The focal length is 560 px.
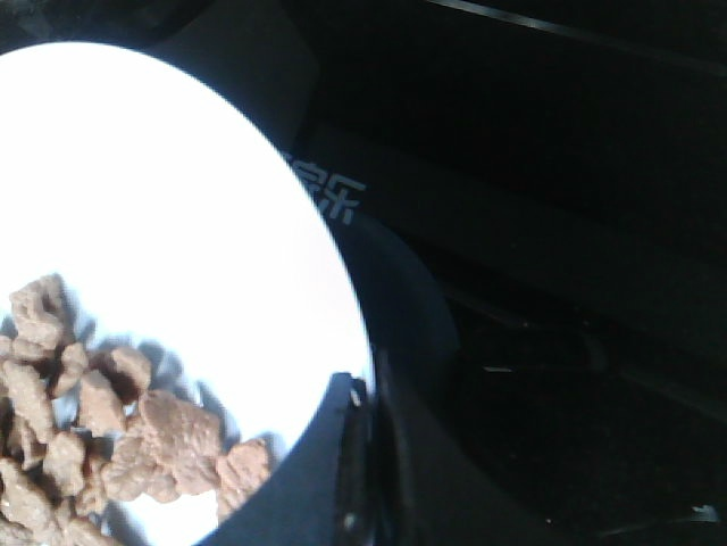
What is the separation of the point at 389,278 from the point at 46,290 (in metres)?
0.103

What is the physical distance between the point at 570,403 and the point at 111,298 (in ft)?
0.443

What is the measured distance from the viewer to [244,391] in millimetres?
144

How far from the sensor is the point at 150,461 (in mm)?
146

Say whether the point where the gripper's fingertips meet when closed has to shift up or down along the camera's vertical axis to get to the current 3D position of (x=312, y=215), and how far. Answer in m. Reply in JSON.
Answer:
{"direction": "up", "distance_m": 0.041}

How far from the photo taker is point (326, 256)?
0.398 feet

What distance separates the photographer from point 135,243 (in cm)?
15.1

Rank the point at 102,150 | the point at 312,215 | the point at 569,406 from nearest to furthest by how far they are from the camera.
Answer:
the point at 312,215 → the point at 102,150 → the point at 569,406

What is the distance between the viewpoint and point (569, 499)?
6.30 inches

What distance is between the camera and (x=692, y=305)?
15.8 cm

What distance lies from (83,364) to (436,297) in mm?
106

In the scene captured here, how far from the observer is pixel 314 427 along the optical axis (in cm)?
8.9

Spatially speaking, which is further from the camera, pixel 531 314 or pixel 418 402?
pixel 531 314

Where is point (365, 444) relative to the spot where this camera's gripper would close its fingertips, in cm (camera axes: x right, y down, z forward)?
(-0.2, -0.3, -2.9)

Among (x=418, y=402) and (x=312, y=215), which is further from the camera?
(x=312, y=215)

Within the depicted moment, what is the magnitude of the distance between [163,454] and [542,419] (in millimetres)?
106

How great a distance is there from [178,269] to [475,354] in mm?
91

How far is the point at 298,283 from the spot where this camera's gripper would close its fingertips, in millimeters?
33

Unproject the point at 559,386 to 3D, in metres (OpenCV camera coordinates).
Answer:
(0.059, 0.037, 0.165)

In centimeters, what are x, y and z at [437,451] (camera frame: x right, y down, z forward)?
(1.1, 2.8, 8.1)

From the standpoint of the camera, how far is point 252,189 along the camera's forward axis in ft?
0.414

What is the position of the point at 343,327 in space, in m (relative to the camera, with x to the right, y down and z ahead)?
(-0.004, 0.014, 0.120)

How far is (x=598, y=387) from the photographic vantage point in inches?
6.38

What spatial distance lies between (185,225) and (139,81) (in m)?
0.035

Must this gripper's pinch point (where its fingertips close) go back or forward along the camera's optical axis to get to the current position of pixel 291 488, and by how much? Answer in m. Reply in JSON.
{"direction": "back", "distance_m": 0.043}

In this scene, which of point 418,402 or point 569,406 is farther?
point 569,406

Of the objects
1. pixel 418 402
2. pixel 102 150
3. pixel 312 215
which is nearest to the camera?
pixel 418 402
